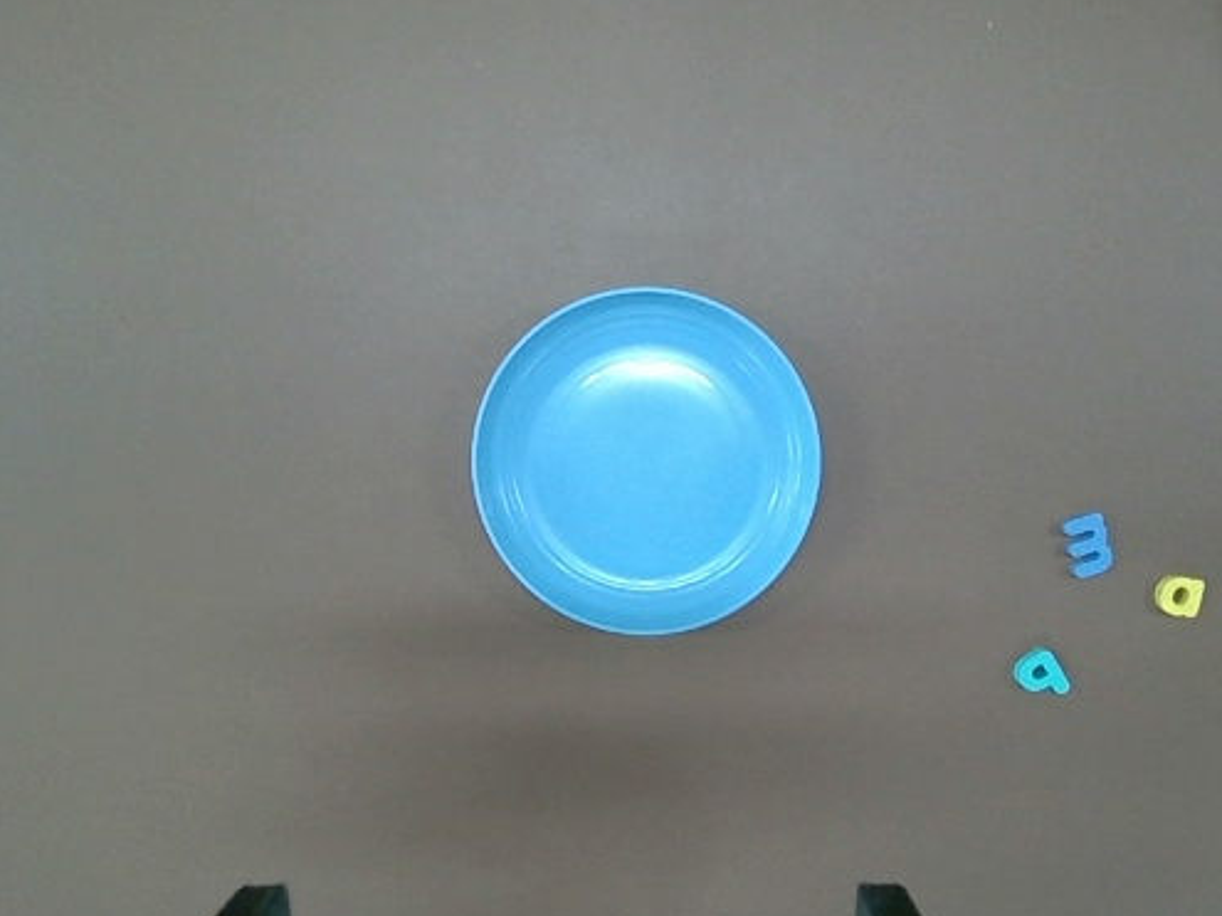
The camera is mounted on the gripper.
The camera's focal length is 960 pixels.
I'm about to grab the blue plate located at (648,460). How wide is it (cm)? About 20.0 cm.
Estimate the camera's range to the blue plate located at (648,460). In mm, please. About 561 mm.
